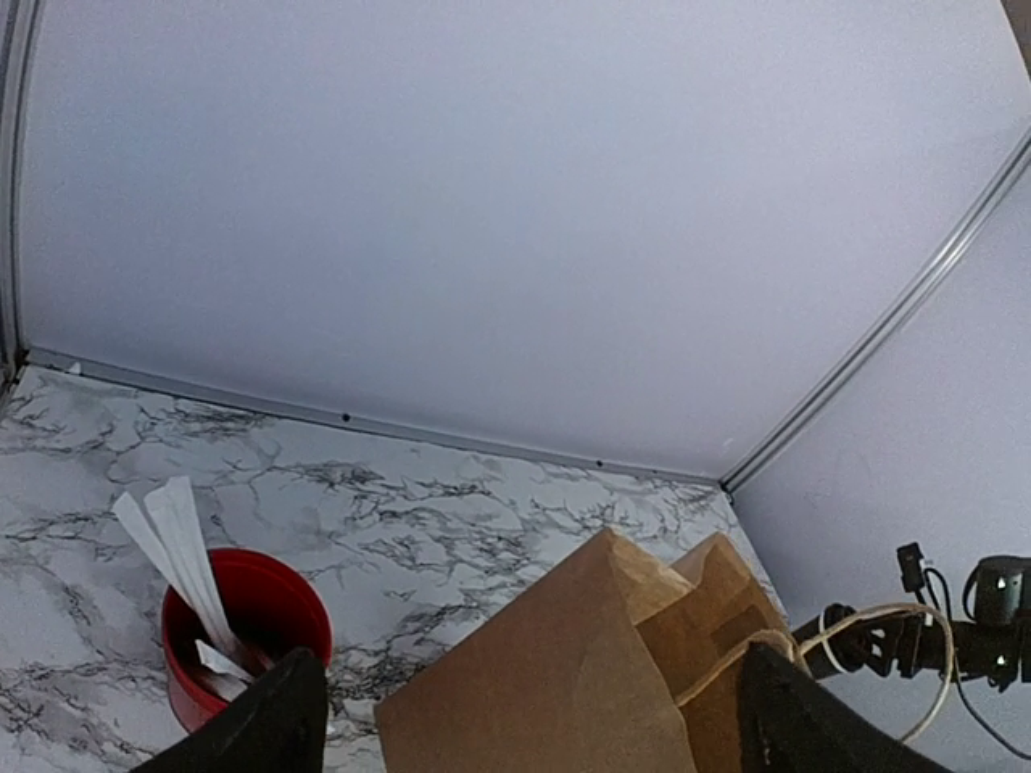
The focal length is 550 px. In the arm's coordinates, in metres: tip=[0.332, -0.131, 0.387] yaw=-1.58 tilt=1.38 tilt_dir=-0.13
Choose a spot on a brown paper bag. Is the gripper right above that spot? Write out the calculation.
Brown paper bag: at (567, 680)
Where the gripper would land: below the picture
Error right in the picture ≈ 0.095 m
Error up in the picture ≈ 0.065 m
Picture right, in the arm's axes = (cos(yaw), sin(yaw)) = (cos(-1.58), sin(-1.58)) = (-0.009, -1.000)
Picture up, in the arm's axes = (-sin(yaw), cos(yaw)) = (1.000, -0.009)
Move = error right × picture right + error up × picture up = 0.095 × (-0.009, -1.000) + 0.065 × (1.000, -0.009) = (0.064, -0.096) m
Target = tip + move = (0.332, -0.131) + (0.064, -0.096) = (0.396, -0.227) m
Length of the move = √(0.064² + (-0.096)²) = 0.115 m
Lined up (within 0.02 m)? 0.115 ≥ 0.02, so no
